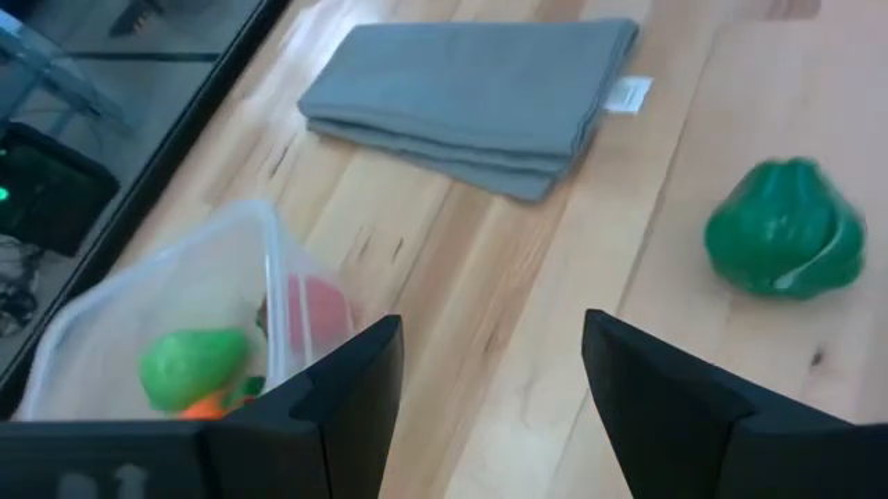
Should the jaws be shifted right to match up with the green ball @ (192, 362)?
Nope
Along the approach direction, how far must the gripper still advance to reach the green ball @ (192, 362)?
Roughly 13.0 centimeters
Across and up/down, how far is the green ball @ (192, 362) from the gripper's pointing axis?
16.3 centimeters left / 9.6 centimeters down
